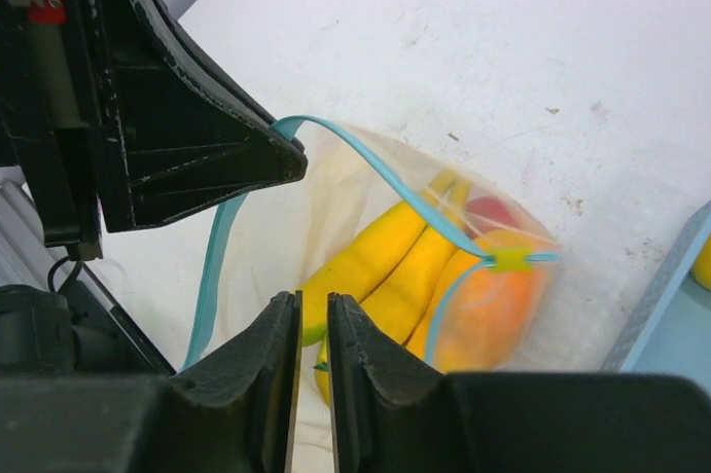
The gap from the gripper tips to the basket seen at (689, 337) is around 33.7 cm.
